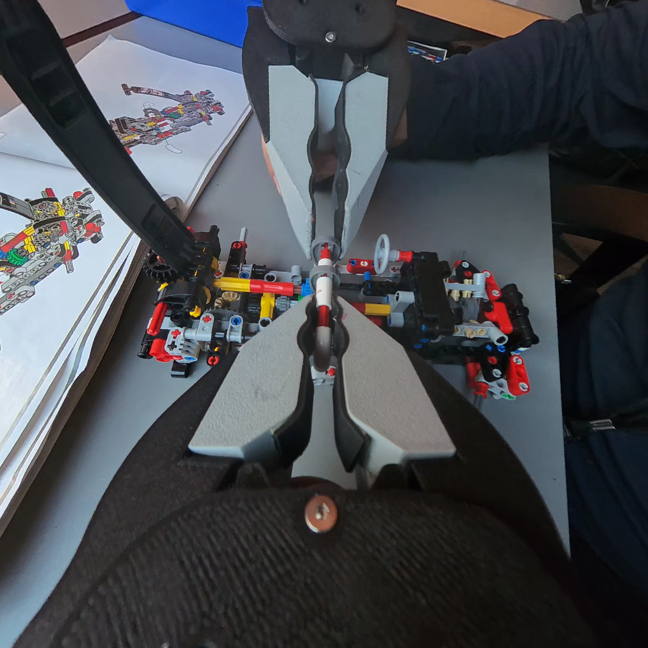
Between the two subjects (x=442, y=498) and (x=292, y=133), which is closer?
(x=442, y=498)

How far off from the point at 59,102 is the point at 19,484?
5.90 inches

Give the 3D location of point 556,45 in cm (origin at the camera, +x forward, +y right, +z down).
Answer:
(25.8, 22.1, -26.5)

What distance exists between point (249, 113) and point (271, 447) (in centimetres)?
35.4

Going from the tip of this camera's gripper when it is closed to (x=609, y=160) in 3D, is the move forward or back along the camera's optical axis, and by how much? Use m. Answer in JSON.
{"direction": "forward", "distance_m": 0.522}

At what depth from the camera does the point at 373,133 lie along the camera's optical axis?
146mm

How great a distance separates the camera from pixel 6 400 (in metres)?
0.134

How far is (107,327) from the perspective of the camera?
0.160 meters

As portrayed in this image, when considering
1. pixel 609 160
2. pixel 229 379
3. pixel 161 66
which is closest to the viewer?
pixel 229 379

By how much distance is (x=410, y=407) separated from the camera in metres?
0.075

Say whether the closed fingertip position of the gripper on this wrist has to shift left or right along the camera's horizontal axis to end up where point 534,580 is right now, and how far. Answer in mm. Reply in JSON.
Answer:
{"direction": "right", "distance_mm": 33}

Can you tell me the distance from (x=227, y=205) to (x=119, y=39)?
1.089ft

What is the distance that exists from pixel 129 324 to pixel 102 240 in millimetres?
55

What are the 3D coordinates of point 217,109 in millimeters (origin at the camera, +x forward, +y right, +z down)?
(293, -115, -231)

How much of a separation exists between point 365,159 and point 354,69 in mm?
54

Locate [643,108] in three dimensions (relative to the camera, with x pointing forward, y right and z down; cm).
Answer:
(25.2, 29.6, -20.0)

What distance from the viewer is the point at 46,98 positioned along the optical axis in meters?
0.070

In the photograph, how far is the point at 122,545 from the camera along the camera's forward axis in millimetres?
49

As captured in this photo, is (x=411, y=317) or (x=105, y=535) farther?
(x=411, y=317)

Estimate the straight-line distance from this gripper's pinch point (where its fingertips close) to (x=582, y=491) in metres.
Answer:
0.291

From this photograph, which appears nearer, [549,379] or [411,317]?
[411,317]

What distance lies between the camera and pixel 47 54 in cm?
6.8

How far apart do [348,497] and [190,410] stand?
1.85 inches

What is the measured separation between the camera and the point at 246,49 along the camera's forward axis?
14.2 cm

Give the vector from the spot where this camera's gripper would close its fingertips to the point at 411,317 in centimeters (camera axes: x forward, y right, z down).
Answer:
(0.5, 5.1, 1.1)

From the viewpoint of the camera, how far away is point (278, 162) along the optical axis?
144 mm

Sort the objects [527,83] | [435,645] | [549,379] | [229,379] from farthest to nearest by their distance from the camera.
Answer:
[527,83] → [549,379] → [229,379] → [435,645]
